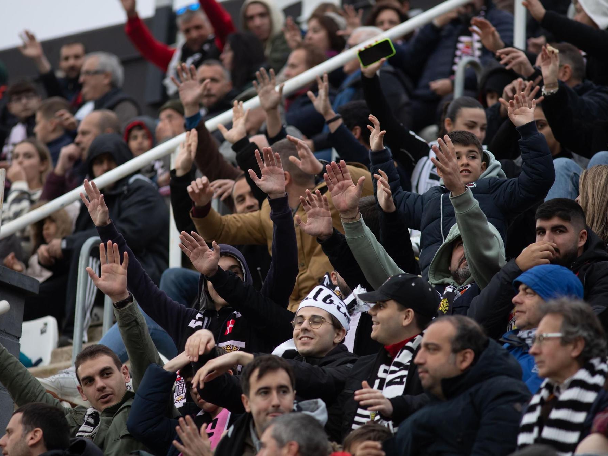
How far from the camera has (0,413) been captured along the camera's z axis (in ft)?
41.3

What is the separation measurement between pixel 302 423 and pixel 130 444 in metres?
2.68

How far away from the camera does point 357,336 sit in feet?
39.7

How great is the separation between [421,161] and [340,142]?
619mm

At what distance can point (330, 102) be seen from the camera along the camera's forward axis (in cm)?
1883

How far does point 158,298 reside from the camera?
12700mm

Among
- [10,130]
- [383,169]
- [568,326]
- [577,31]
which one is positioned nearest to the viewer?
[568,326]

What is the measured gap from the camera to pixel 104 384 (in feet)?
38.8

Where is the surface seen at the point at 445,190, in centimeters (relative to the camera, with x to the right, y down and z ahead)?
(82, -22, 1260)

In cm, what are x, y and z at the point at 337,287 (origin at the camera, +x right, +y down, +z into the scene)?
(19, 33, 1214)

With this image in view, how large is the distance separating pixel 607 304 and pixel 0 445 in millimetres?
3120

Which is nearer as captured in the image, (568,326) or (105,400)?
(568,326)

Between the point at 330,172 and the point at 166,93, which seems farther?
the point at 166,93

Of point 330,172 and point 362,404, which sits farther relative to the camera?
point 330,172

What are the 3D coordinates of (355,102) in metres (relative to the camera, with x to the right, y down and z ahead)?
(0.37, -0.91, 15.80)

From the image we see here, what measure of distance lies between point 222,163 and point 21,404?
4366 mm

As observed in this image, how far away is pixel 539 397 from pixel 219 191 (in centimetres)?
732

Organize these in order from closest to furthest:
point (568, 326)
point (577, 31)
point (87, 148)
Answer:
point (568, 326)
point (577, 31)
point (87, 148)

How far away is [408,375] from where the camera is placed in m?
9.79

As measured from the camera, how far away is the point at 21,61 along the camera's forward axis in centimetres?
3308

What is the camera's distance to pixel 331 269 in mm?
13321

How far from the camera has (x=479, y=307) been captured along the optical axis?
34.1ft

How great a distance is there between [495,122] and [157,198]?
2.77 m
